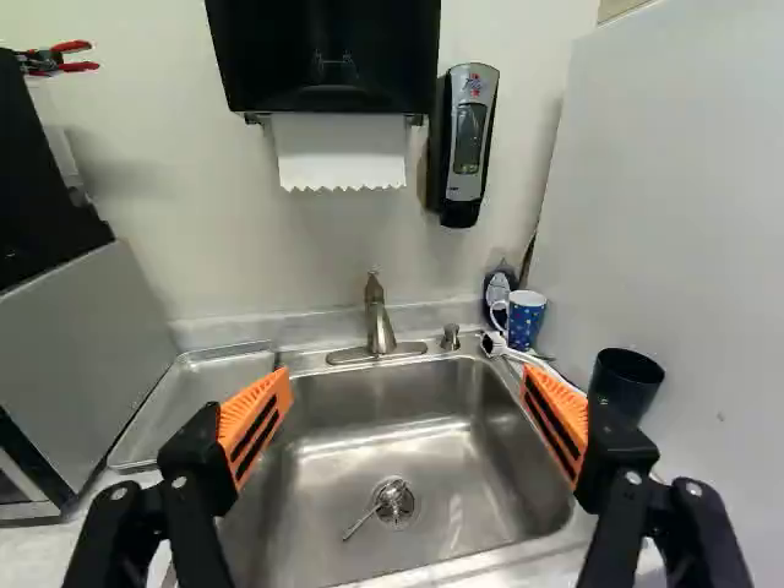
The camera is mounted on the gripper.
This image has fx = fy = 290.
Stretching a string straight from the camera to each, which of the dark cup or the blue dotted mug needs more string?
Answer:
the blue dotted mug
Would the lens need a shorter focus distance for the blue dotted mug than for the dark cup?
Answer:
no
